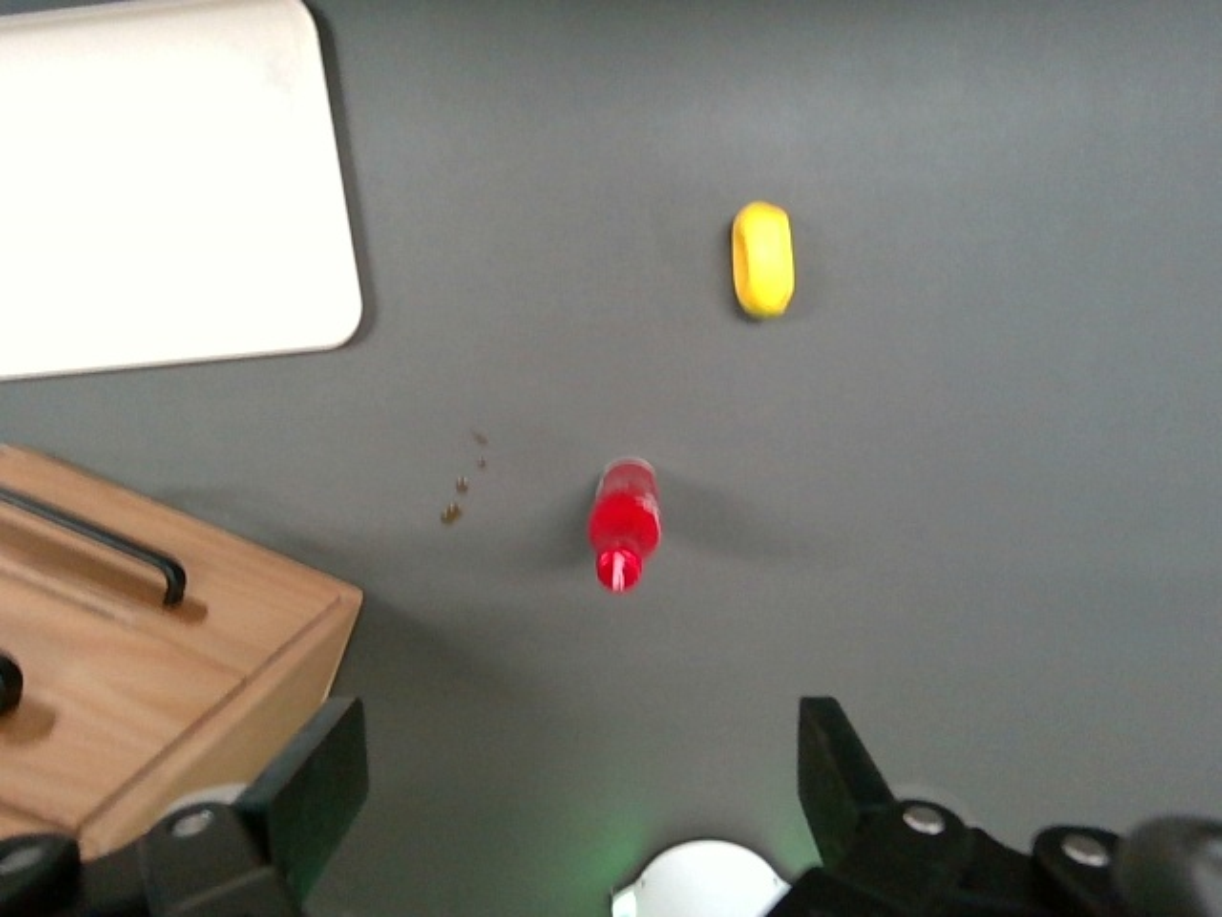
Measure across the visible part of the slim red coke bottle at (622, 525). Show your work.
Actual size ≈ 4.8 cm
Edge pixels: (589, 525), (659, 525)
Size in the image = 659 - 589 = 70 px
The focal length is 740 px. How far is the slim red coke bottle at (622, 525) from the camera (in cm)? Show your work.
Distance = focal length * actual size / size in the image = 740 * 4.8 / 70 = 50.7 cm
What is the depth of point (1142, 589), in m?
0.628
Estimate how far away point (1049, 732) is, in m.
0.662
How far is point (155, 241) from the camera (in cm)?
58.9
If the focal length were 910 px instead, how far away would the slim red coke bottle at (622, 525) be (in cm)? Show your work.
Distance = focal length * actual size / size in the image = 910 * 4.8 / 70 = 62.4 cm
